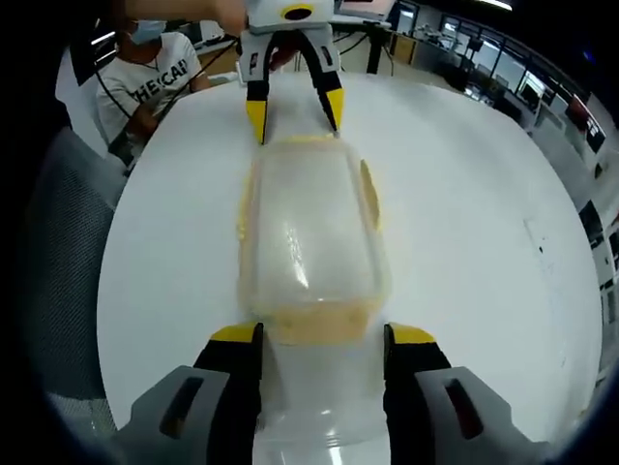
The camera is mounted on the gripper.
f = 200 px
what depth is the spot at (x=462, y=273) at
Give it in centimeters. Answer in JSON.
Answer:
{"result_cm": 15.0}
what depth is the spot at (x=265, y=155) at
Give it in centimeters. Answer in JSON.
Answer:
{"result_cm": 20.8}
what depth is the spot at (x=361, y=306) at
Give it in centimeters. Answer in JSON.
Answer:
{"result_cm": 13.8}
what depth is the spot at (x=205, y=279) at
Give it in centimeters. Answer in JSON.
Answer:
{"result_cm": 14.5}
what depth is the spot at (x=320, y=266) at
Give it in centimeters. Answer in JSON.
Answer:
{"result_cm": 15.2}
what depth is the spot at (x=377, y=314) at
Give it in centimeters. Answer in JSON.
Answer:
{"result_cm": 13.6}
